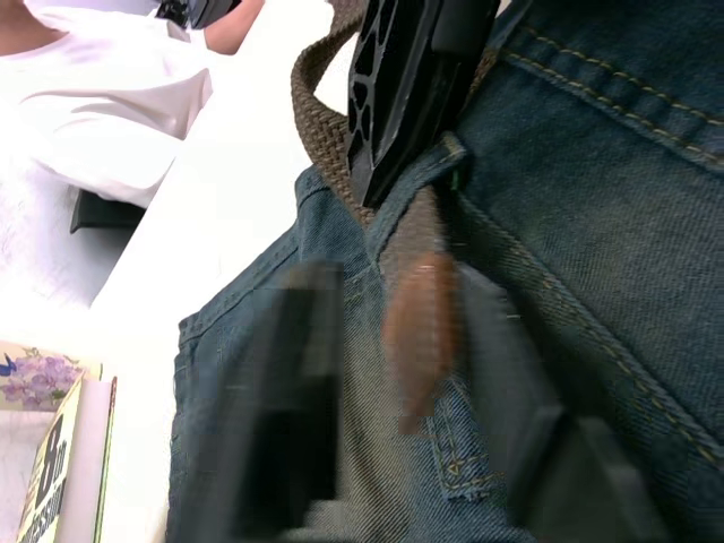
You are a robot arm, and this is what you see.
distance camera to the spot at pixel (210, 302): 33.0 cm.
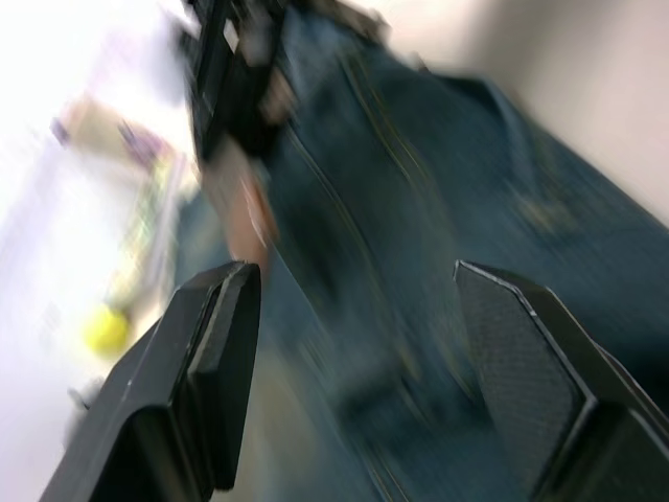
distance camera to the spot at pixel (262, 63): 17.9 cm.
